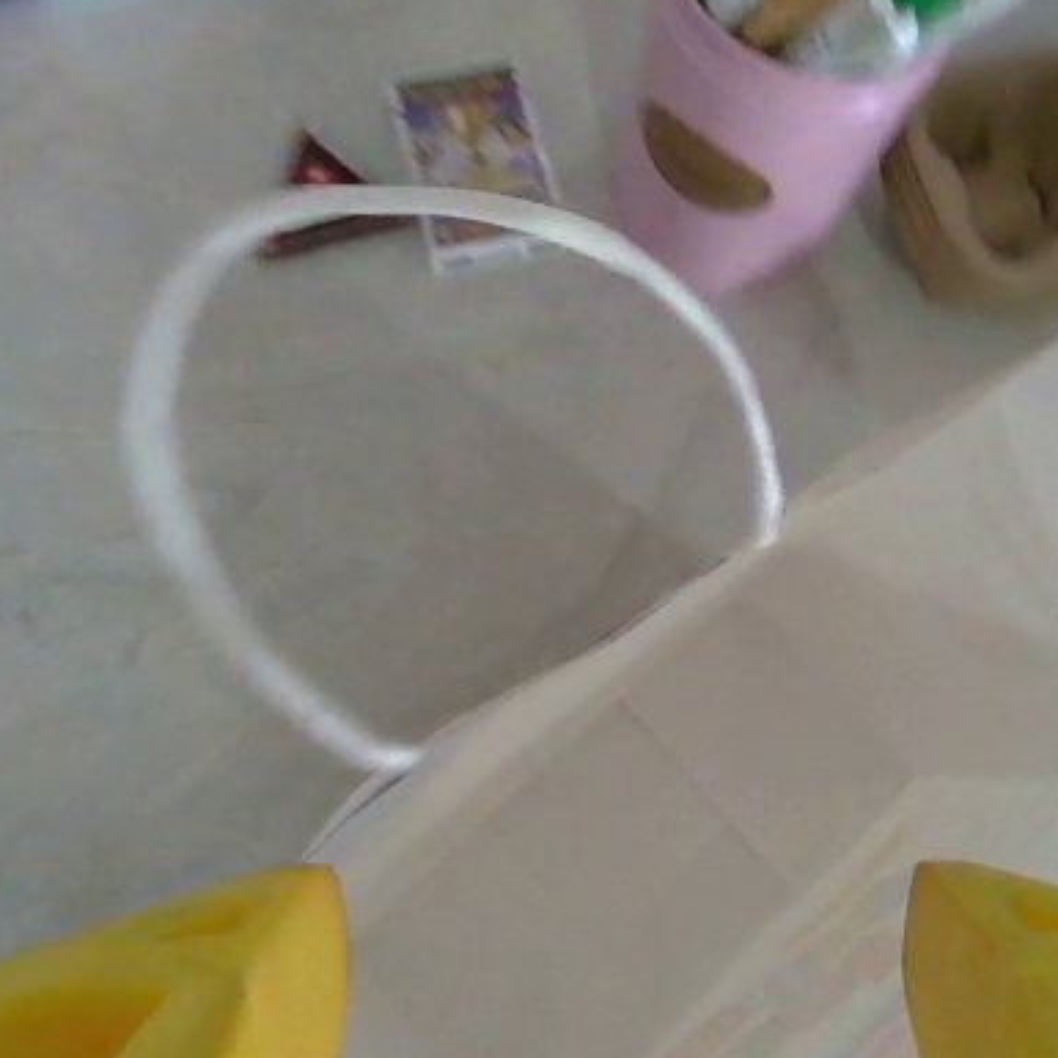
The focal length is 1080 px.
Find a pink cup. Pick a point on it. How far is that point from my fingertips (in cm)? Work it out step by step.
Where the fingertips would meet: pixel (625, 923), depth ≈ 9.3 cm
Pink cup: pixel (751, 152), depth ≈ 37.9 cm
Forward = object depth - fingertip depth = 37.9 - 9.3 = 28.6 cm
Right of the fingertips ≈ 4.7 cm
Down from the fingertips ≈ -16.3 cm
Total distance = √(forward² + right² + down²) = √(28.6² + 4.7² + (-16.3)²) = 33.3 cm
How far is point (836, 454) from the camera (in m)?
0.48
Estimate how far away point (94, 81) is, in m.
0.47
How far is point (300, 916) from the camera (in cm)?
8.1
